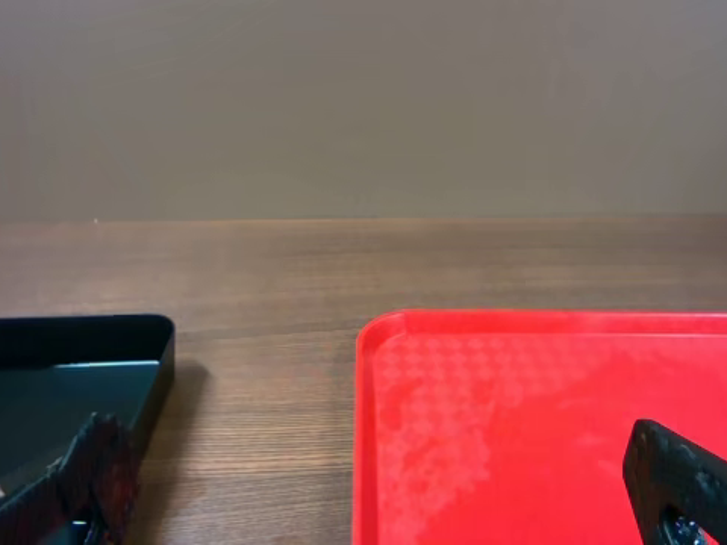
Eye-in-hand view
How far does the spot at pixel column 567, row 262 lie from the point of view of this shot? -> approx. 52.4 centimeters
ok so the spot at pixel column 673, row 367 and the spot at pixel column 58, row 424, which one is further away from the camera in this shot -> the spot at pixel column 673, row 367
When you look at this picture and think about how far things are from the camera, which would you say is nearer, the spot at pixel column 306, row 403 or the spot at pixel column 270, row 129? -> the spot at pixel column 306, row 403
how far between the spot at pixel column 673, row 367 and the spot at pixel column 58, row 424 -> approx. 44.1 centimeters
